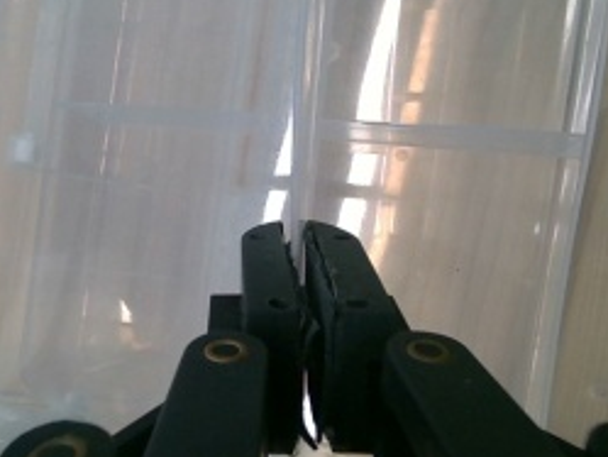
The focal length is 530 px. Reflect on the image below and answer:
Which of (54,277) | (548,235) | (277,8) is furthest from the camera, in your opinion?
(54,277)

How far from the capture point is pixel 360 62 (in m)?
0.302

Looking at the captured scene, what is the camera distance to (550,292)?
0.900 ft

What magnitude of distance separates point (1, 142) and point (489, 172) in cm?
32.4

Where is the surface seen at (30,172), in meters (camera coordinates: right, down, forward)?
(-0.193, -0.040, 0.354)

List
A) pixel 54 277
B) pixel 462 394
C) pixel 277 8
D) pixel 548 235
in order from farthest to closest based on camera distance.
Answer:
1. pixel 54 277
2. pixel 277 8
3. pixel 548 235
4. pixel 462 394

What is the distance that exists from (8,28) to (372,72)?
0.859ft

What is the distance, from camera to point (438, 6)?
29.1cm

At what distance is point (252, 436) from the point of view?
57mm

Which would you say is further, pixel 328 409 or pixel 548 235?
pixel 548 235

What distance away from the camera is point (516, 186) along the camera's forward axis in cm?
27.9

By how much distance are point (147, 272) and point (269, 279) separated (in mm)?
246

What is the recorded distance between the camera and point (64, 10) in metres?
0.348

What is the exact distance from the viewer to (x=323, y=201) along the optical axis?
305 millimetres

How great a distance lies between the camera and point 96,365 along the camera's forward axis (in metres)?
0.328

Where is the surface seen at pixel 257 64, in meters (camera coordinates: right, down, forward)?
(-0.027, -0.093, 0.303)

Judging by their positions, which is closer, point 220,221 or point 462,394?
point 462,394

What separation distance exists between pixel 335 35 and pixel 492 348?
0.618 feet

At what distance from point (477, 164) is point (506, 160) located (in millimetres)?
14

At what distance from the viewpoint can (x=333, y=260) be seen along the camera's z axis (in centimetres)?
9.7

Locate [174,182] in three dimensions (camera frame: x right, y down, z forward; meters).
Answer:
(-0.080, -0.028, 0.318)
